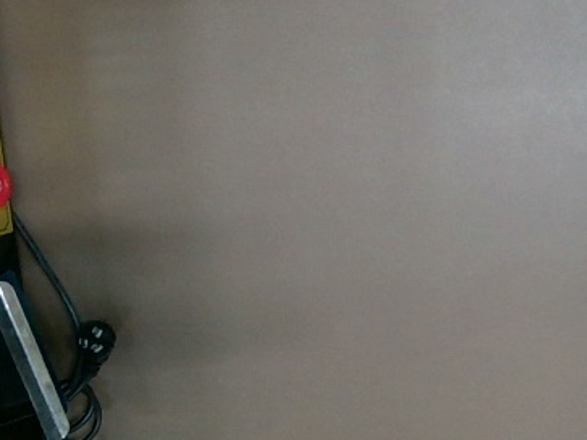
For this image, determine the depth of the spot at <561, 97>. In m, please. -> Roughly 0.557 m.
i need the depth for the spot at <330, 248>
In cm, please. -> Roughly 59.9 cm.
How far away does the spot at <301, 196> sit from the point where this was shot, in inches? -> Roughly 23.4 in.
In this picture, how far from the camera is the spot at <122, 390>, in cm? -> Roughly 63.9 cm.
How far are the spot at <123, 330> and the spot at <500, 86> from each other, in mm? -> Roughly 426 mm.
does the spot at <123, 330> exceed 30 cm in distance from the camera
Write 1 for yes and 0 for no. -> 1
